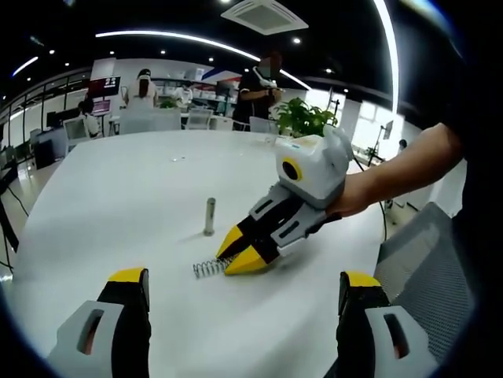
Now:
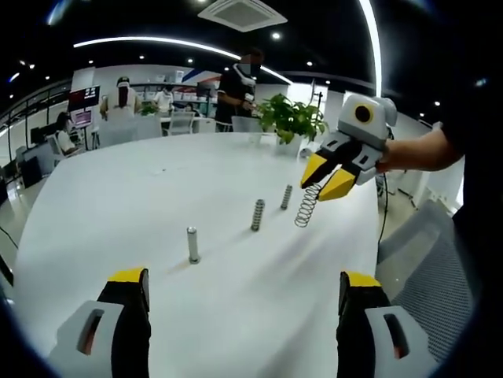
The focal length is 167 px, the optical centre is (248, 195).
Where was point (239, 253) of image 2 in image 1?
hidden
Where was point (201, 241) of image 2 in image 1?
[216, 216]
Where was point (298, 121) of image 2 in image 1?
[313, 125]
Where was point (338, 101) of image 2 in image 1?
[354, 111]
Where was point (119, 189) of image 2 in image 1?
[140, 170]
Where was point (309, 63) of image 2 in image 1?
[328, 70]
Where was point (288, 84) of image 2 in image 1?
[307, 90]
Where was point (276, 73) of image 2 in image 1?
[295, 78]
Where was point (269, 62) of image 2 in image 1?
[288, 67]
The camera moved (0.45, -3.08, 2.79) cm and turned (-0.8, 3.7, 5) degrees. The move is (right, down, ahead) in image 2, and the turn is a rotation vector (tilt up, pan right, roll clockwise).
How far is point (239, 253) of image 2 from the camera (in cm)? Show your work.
Match in image 1: hidden, so can't triangulate
Depth ≈ 23.4 cm
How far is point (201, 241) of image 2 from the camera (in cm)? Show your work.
Match in image 1: (216, 216)
Lens distortion: small
With the camera's turn undone = (216, 216) rotated by (0.8, -3.7, -5) degrees = (207, 217)
Shift in y = 217 − 241 = -24 px
Pixels from centre = 217 − 195 = 22 px
Depth = (focal length × move down − pixels from centre × move ahead) ÷ shift = (167 × (-3.08) − 22 × 2.79) ÷ (-24) = (-514.36 − 61.38) ÷ (-24) = -575.74 ÷ (-24) = 24.0 cm
